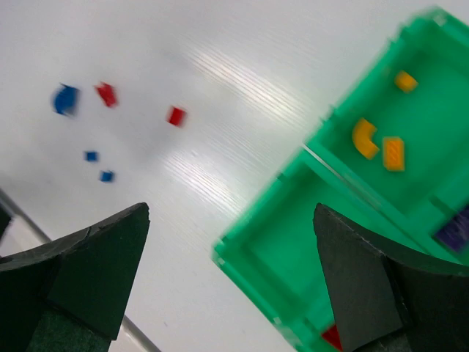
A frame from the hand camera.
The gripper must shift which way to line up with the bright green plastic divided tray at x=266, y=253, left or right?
right
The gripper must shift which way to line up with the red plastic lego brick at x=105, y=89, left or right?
left
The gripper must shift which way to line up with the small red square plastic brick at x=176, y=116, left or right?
left
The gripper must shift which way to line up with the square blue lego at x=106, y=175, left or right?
left
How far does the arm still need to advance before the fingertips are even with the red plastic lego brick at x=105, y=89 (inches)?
Approximately 12.0 in.
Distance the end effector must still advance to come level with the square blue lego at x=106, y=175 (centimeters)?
Estimated 19.6 cm.
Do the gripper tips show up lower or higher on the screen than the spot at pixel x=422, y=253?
In the image, the gripper tips appear higher than the spot at pixel x=422, y=253.
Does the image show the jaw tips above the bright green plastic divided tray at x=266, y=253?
Yes.
